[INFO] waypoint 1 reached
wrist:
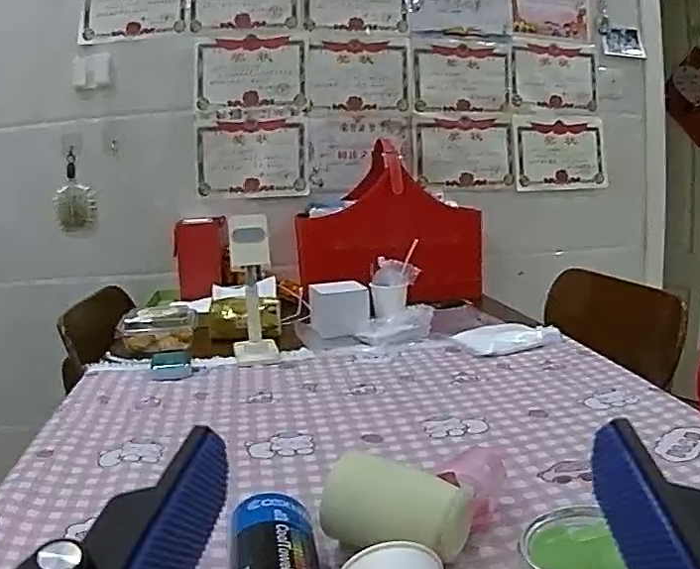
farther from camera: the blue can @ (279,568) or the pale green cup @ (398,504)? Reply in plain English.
In this photo, of the blue can @ (279,568) and the pale green cup @ (398,504), the more distant one is the pale green cup.
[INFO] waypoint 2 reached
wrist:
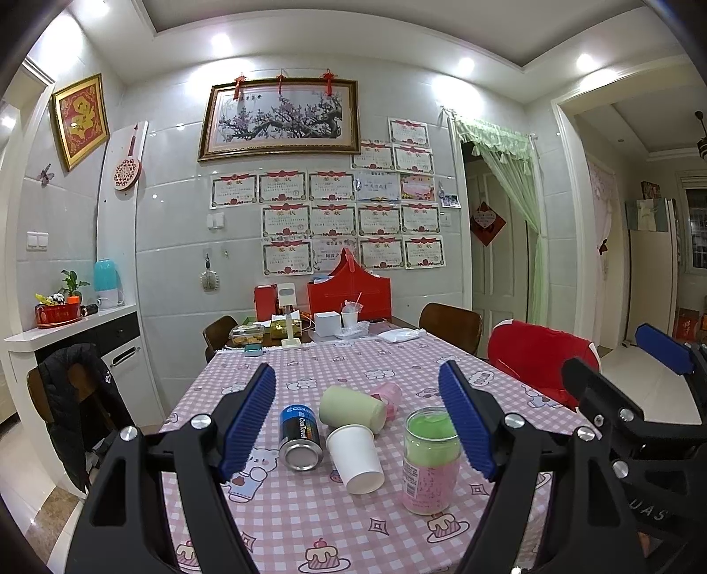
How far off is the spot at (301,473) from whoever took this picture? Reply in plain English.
In camera coordinates, the spot at (301,473) has a depth of 0.35 m.
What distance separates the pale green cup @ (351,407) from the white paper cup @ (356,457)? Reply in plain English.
A straight line from the pale green cup @ (351,407) to the white paper cup @ (356,457) would be 0.13 m long.
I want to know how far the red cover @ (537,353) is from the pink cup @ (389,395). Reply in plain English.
From the red cover @ (537,353) to the pink cup @ (389,395) it is 0.56 m.
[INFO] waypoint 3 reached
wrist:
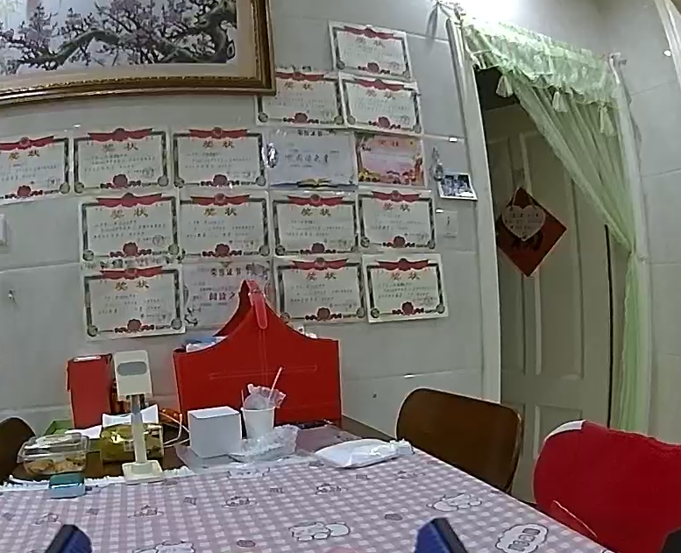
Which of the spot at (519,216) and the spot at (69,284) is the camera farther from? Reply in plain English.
Of the spot at (519,216) and the spot at (69,284), the one with the larger depth is the spot at (519,216).
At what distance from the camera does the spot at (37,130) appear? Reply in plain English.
By my estimate, the spot at (37,130) is 1.36 m from the camera.
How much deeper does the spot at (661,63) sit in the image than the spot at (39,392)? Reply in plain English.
The depth of the spot at (661,63) exceeds that of the spot at (39,392) by 0.73 m.
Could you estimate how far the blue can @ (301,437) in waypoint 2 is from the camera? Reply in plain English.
In camera coordinates, the blue can @ (301,437) in waypoint 2 has a depth of 0.35 m.
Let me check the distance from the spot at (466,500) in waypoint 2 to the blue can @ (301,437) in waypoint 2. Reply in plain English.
The blue can @ (301,437) in waypoint 2 lies at a distance from the spot at (466,500) in waypoint 2 of about 0.25 m.
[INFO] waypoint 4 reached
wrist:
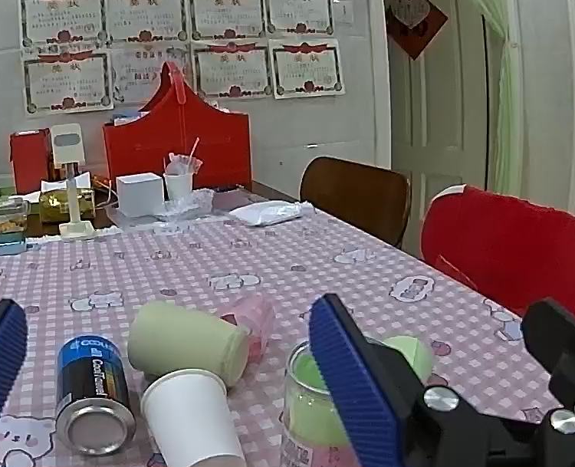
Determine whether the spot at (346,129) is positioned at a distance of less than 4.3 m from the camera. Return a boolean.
True
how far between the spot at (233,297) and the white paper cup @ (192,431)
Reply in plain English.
The direct distance between the spot at (233,297) and the white paper cup @ (192,431) works out to 0.36 m.
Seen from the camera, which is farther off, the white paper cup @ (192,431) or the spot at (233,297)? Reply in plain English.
Seen from the camera, of the white paper cup @ (192,431) and the spot at (233,297) the further one is the spot at (233,297).
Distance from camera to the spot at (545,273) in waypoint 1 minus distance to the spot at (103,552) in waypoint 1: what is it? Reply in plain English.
From the camera, the spot at (545,273) in waypoint 1 is more distant than the spot at (103,552) in waypoint 1 by 1.58 m.
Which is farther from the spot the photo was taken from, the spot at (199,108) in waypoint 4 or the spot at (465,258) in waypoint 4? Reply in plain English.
Of the spot at (199,108) in waypoint 4 and the spot at (465,258) in waypoint 4, the more remote from the camera is the spot at (199,108) in waypoint 4.
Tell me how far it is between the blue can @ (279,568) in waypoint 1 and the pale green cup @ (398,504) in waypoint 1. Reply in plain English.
The distance of the blue can @ (279,568) in waypoint 1 from the pale green cup @ (398,504) in waypoint 1 is about 0.12 m.
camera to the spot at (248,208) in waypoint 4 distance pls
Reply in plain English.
The distance from the camera to the spot at (248,208) in waypoint 4 is 1.05 m.
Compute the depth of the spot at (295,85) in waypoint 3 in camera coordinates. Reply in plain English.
Looking through the camera, the spot at (295,85) in waypoint 3 is about 1.65 m away.
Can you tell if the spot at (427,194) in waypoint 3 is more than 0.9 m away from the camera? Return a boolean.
True
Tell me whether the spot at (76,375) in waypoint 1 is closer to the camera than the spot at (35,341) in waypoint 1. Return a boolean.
True
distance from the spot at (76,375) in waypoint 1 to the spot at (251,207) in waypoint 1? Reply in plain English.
The spot at (76,375) in waypoint 1 and the spot at (251,207) in waypoint 1 sit about 0.67 m from each other.
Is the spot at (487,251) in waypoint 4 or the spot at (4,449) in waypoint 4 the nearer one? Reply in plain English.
The spot at (487,251) in waypoint 4 and the spot at (4,449) in waypoint 4 differ in depth, and the closer of them is the spot at (4,449) in waypoint 4.
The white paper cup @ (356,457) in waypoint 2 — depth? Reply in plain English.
The distance between the lens and the white paper cup @ (356,457) in waypoint 2 is 0.32 m.
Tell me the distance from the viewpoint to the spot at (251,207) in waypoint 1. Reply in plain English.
The distance between the lens and the spot at (251,207) in waypoint 1 is 1.51 m.
